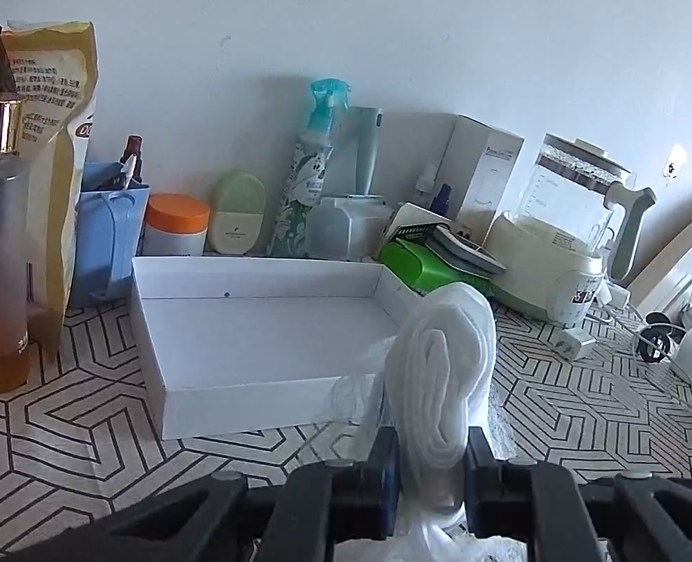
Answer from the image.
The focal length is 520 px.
which nearer the point at x=110, y=190 vs the point at x=527, y=395: The point at x=110, y=190
proximity winner the point at x=400, y=270 vs the point at x=58, y=345: The point at x=58, y=345
depth at the point at x=512, y=7: 62.1 cm
distance from camera to the point at x=229, y=246: 57.5 cm
the point at x=658, y=501 z distance from camera: 7.5 cm
the point at x=110, y=190 to the point at x=400, y=270 dist: 31.8 cm
